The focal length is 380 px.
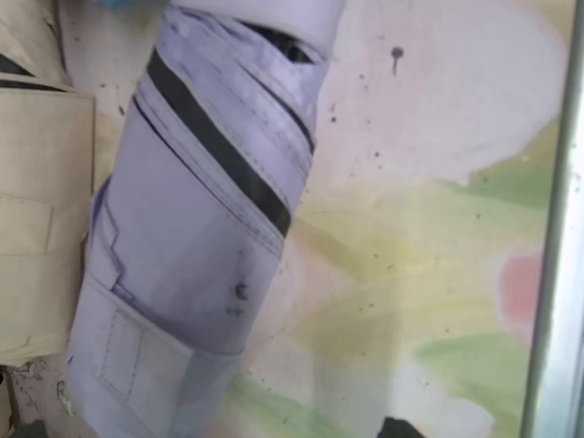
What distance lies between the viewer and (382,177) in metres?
0.140

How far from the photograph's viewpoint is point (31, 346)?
0.433ft

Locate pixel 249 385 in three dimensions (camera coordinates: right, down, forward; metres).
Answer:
(-0.018, 0.064, 0.157)

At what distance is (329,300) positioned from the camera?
148 mm

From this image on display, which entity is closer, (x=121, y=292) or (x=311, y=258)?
(x=121, y=292)

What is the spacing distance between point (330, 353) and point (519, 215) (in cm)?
7.5

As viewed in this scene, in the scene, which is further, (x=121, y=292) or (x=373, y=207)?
(x=373, y=207)

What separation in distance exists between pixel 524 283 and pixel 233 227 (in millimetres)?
96

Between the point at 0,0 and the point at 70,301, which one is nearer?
the point at 0,0

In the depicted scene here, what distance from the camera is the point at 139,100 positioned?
11.8 centimetres

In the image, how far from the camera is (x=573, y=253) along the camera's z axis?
13.7cm

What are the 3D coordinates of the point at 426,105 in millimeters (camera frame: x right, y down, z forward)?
(41, -34, 135)

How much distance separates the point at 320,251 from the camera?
0.146 m

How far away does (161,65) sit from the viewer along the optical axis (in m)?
0.115

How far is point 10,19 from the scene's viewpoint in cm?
11.5

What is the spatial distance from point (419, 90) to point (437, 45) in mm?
13

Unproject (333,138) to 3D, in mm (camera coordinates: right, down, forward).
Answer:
(13, -26, 140)

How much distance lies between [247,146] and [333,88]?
0.147ft

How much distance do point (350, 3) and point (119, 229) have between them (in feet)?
0.335

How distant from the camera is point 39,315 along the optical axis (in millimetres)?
132

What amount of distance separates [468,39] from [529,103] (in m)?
0.025
